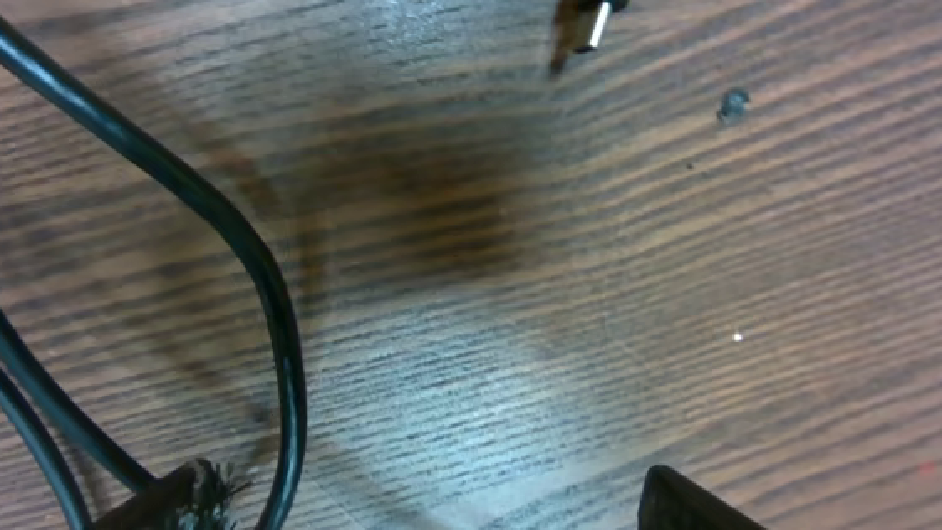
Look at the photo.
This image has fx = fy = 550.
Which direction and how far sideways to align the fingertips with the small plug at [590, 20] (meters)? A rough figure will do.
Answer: 0.03m to the right
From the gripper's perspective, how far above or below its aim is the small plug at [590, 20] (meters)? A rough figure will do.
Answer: 0.08m up
